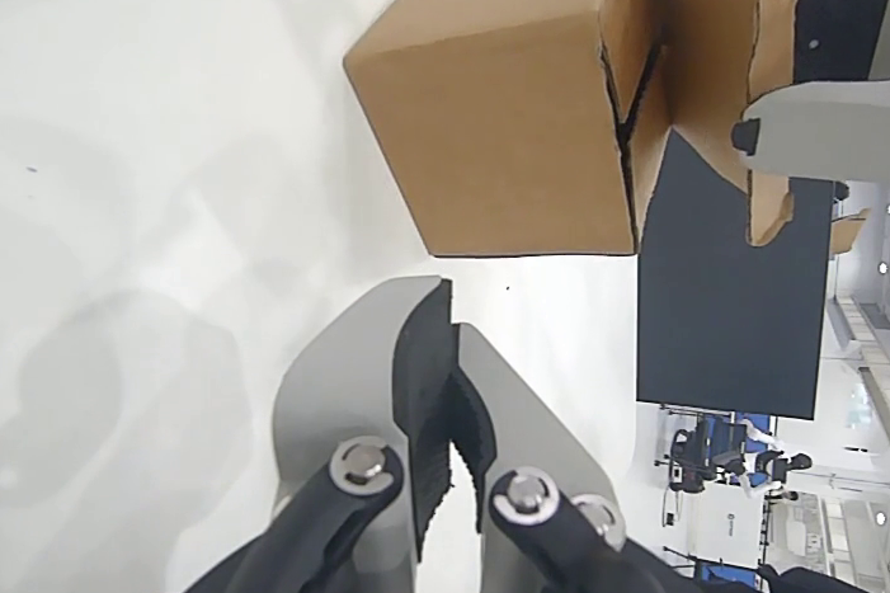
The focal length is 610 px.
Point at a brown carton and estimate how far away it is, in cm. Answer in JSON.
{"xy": [523, 88], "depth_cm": 17.7}
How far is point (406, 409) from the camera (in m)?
0.10
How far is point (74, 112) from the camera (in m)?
0.12
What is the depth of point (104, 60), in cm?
12.4
